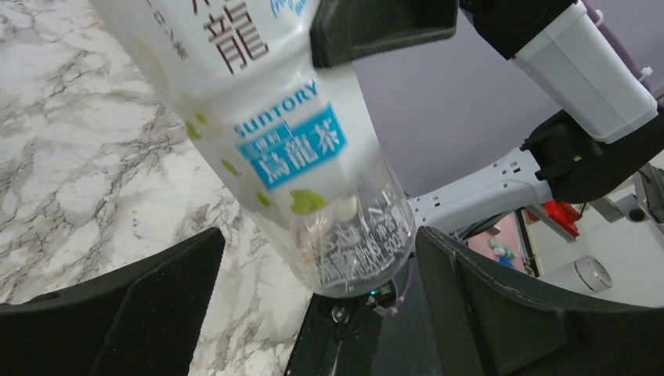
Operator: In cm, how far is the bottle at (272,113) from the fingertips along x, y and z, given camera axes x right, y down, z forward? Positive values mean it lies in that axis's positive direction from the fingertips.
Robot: [-1.1, -4.1, -5.1]
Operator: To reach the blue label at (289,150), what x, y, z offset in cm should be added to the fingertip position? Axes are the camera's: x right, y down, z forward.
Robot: [-0.7, -3.1, -4.4]
